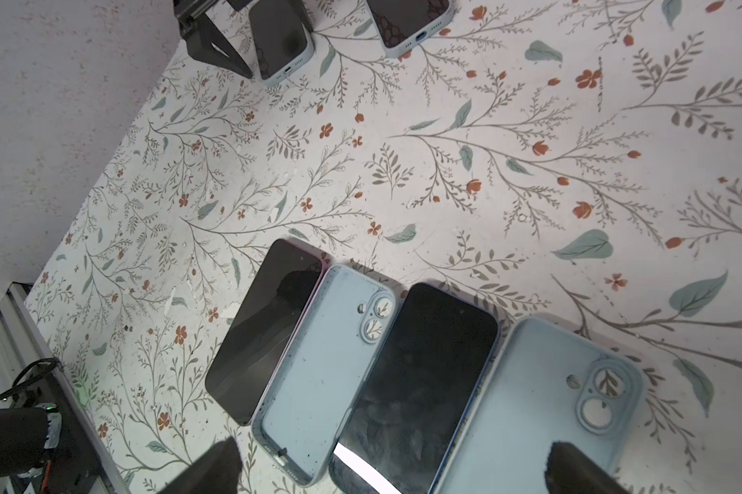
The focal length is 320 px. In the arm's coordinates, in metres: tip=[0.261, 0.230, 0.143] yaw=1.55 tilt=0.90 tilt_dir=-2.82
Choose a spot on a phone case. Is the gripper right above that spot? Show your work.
Phone case: at (301, 414)
Spot straight below the gripper: (471, 431)
Error right in the image ≈ -0.131 m
Error up in the image ≈ 0.009 m
Image right, in the arm's axes = (cos(yaw), sin(yaw)) = (cos(1.55), sin(1.55)) = (0.021, 1.000)
Image up, in the arm's axes = (-sin(yaw), cos(yaw)) = (-1.000, 0.021)
Move = error right * image right + error up * image up = -0.131 * (0.021, 1.000) + 0.009 * (-1.000, 0.021) = (-0.012, -0.131) m
New position = tip + move = (0.261, 0.230) + (-0.012, -0.131) = (0.249, 0.099) m
Distance to move = sqrt((-0.012)^2 + (-0.131)^2) = 0.132 m
Lined up (within 0.02 m)? 0.132 >= 0.02, so no
